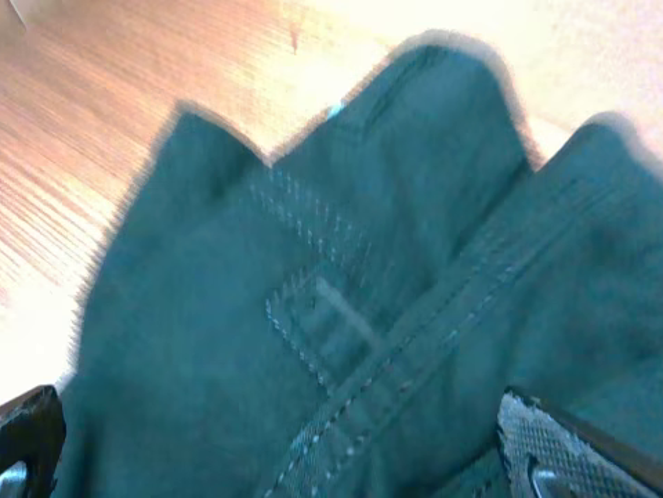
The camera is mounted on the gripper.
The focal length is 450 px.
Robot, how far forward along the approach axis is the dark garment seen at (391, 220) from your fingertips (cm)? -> 4.7 cm
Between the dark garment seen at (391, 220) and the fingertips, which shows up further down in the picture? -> the fingertips
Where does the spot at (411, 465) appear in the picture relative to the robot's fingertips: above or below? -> below
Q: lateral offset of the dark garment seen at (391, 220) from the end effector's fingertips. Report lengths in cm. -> 3.1 cm right
